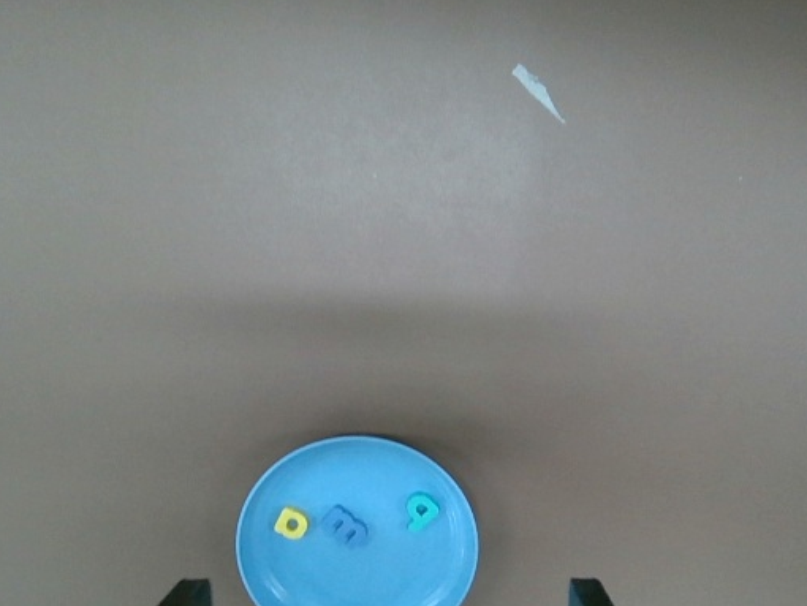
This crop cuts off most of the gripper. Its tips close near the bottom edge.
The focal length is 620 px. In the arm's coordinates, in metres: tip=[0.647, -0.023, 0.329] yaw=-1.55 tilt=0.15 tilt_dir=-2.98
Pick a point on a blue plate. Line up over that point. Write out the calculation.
Blue plate: at (356, 535)
Where the gripper would land: (408, 339)
Gap right in the picture ≈ -0.047 m
Gap up in the picture ≈ -0.165 m
Picture right, in the arm's axes = (cos(yaw), sin(yaw)) = (cos(-1.55), sin(-1.55)) = (0.021, -1.000)
Picture up, in the arm's axes = (-sin(yaw), cos(yaw)) = (1.000, 0.021)
Move = gap right × picture right + gap up × picture up = -0.047 × (0.021, -1.000) + (-0.165) × (1.000, 0.021) = (-0.166, 0.044) m
New position = tip + move = (0.647, -0.023) + (-0.166, 0.044) = (0.481, 0.021) m
Length of the move = √((-0.166)² + 0.044²) = 0.172 m
Lined up already (within 0.02 m)? 0.172 ≥ 0.02, so no
